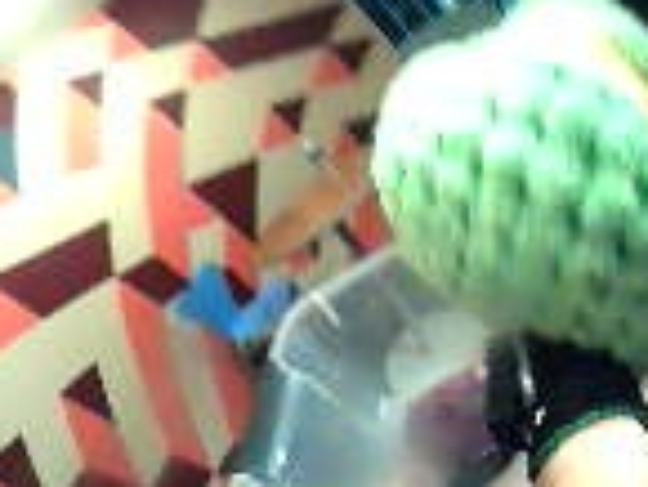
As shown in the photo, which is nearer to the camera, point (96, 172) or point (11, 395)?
point (11, 395)

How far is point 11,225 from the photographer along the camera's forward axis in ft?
4.085

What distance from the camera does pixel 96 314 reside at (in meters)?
1.462

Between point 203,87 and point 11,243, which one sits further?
point 203,87

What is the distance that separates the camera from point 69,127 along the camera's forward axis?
1659 millimetres

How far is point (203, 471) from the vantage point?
4.654 feet

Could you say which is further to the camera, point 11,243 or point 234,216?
point 234,216

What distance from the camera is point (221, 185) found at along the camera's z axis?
2377mm

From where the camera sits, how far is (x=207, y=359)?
6.507 feet

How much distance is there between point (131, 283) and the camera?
5.817ft

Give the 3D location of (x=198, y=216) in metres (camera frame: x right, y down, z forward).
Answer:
(-0.846, -0.200, 2.282)

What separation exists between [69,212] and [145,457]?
1361mm

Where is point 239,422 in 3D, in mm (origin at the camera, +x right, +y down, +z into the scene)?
(-486, 1078, 1867)

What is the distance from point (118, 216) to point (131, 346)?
2.657ft

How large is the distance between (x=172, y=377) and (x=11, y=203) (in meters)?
1.264

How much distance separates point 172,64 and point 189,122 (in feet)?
1.426

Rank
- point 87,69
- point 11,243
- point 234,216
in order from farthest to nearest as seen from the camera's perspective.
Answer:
1. point 234,216
2. point 87,69
3. point 11,243

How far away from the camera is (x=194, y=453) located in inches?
57.24

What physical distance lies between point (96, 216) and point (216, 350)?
1.136 m

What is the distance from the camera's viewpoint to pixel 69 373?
1160 millimetres

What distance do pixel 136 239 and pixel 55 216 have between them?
0.517 metres

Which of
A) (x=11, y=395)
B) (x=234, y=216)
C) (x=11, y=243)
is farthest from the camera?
(x=234, y=216)

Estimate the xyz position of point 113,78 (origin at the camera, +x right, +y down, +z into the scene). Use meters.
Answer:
(-1.275, -1.107, 1.854)
